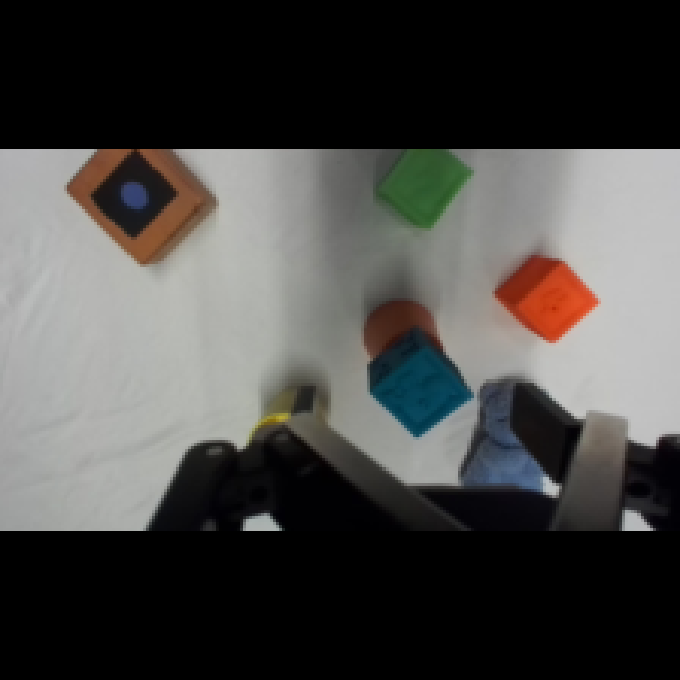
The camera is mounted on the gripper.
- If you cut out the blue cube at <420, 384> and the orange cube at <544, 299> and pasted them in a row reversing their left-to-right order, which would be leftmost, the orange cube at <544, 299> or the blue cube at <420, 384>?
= the orange cube
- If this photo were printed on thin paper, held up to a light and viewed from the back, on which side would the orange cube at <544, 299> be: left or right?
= left
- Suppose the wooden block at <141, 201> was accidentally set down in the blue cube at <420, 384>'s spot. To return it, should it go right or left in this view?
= left
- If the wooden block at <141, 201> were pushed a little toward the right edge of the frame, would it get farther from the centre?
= no
